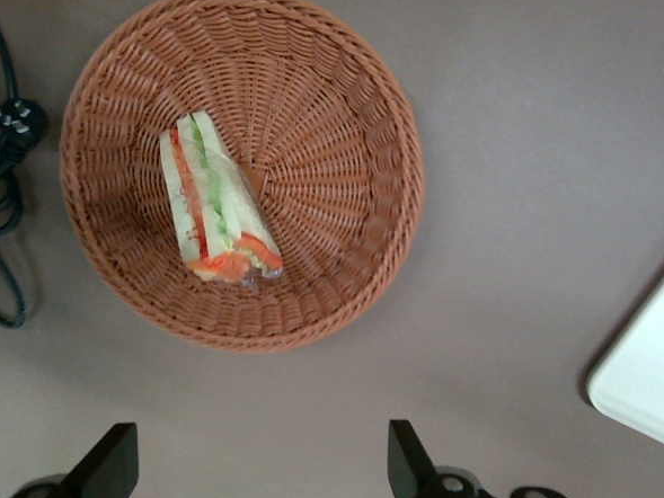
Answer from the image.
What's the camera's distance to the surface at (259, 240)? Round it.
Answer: 29 cm
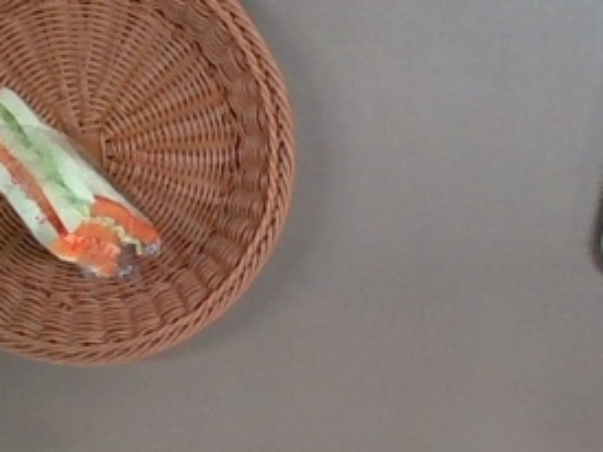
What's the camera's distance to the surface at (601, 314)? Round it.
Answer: 67 cm
